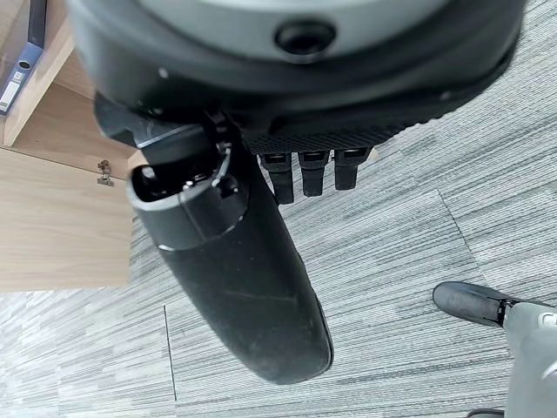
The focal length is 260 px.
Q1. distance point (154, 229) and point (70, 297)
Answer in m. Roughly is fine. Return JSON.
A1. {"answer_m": 1.74}

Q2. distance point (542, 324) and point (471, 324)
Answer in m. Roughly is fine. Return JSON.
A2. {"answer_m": 0.23}

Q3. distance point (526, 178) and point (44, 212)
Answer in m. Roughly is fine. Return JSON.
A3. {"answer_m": 1.23}

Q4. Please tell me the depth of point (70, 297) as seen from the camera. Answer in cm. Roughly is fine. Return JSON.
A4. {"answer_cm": 138}

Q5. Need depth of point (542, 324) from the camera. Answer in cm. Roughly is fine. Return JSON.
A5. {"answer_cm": 29}

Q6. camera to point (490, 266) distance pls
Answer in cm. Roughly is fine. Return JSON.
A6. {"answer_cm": 48}

